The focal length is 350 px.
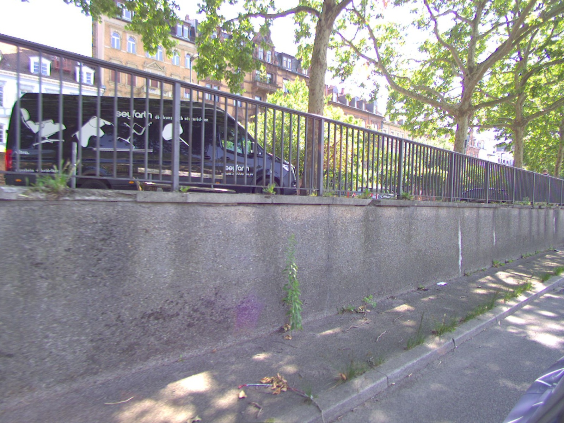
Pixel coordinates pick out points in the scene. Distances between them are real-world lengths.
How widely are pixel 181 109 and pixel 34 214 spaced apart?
1.45 meters

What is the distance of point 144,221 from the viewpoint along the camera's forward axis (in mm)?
2834

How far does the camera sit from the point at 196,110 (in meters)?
3.26

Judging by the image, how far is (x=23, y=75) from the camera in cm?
234

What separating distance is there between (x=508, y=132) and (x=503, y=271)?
2670 cm

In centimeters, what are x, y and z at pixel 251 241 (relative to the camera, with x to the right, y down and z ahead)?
(-32, 30, 359)

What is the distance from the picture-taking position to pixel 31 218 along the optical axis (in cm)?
230

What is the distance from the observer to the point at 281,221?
3.87 metres

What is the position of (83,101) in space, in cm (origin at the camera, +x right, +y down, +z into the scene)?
(-154, -82, 263)

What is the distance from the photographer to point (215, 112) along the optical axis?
11.3ft

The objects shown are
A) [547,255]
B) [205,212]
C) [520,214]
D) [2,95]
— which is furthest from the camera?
[547,255]

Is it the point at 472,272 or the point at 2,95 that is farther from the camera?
the point at 472,272

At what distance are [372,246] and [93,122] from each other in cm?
722

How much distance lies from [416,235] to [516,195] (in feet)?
19.2

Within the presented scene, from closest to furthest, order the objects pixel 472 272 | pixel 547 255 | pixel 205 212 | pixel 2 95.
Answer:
pixel 2 95, pixel 205 212, pixel 472 272, pixel 547 255

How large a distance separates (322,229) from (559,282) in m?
5.90

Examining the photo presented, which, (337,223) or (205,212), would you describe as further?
(337,223)

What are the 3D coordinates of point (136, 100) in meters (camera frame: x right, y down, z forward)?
(-1.23, -0.90, 2.90)

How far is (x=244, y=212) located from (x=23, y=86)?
6.68ft

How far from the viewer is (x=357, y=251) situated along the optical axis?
15.8 feet

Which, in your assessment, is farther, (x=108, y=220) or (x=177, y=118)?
(x=177, y=118)

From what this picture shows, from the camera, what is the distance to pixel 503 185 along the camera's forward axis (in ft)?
30.3

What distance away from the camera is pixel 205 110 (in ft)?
11.0
